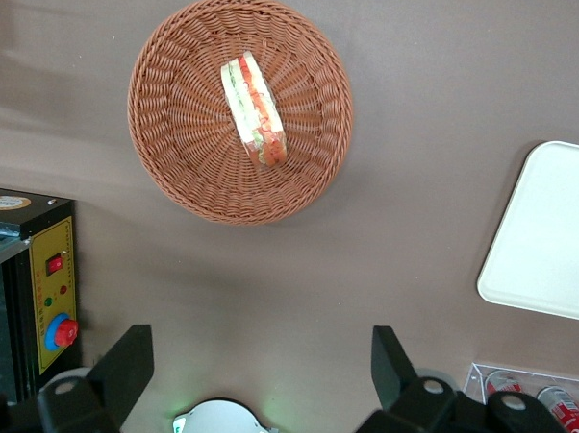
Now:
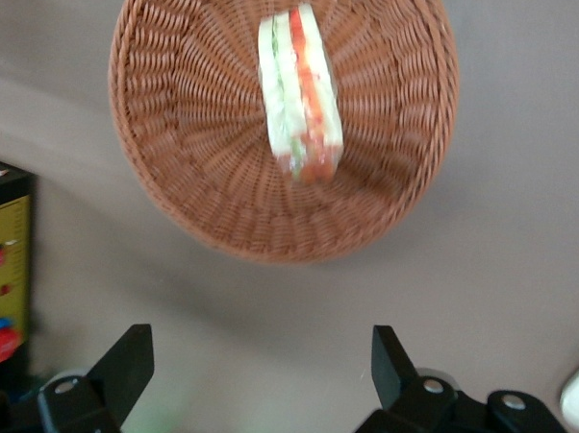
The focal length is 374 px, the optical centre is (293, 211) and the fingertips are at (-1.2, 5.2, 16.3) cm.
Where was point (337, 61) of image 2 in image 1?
[274, 83]
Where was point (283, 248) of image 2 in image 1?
[262, 211]
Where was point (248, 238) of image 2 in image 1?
[238, 210]
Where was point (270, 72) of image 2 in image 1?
[233, 96]
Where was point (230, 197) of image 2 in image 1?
[220, 186]
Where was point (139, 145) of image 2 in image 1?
[154, 159]
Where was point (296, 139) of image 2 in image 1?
[255, 131]
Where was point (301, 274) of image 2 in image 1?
[280, 233]
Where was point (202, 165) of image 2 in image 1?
[197, 168]
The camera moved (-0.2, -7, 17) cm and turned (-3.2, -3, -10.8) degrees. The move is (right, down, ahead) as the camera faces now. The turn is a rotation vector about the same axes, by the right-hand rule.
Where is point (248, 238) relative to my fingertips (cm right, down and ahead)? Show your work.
Same point in image 1: (238, 210)
Lens distortion: small
With the camera's turn undone = (238, 210) rotated by (3.2, 3, 10.8) degrees = (261, 181)
Shift in y = 181 - 238 = -57 px
Pixels from centre = 181 - 211 = -30 px
Depth = (focal length · move down - pixels from centre · move ahead) / shift = (374 · (-7) - (-30) · 17) / (-57) = (-2618 - (-510)) / (-57) = -2108 / (-57) = 37.0 cm
Right of the camera = (x - centre x) · depth / focal length = (248 - 293) · 37.0 / 374 = -4.5 cm
Down from the camera = (y - centre y) · depth / focal length = (238 - 211) · 37.0 / 374 = 2.7 cm
From the fingertips = (right, down, depth) - fingertips = (-4.5, 2.7, 37.0) - (-1.2, 5.2, 16.3) = (-3.3, -2.5, 20.7) cm
Would closing now pinch that exact spot? no
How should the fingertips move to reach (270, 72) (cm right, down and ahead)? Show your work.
Same point in image 1: (233, 96)
Lens distortion: small
With the camera's turn undone = (233, 96) rotated by (3.2, 3, 10.8) degrees = (277, 66)
Shift in x = 277 - 270 = 7 px, too small to triangulate
Depth ≈ 27.8 cm
Right of the camera = (x - centre x) · depth / focal length = (270 - 293) · 27.8 / 374 = -1.7 cm
Down from the camera = (y - centre y) · depth / focal length = (72 - 211) · 27.8 / 374 = -10.3 cm
From the fingertips = (right, down, depth) - fingertips = (-1.7, -10.3, 27.8) - (-1.2, 5.2, 16.3) = (-0.5, -15.5, 11.5) cm
Would closing now pinch that exact spot? no
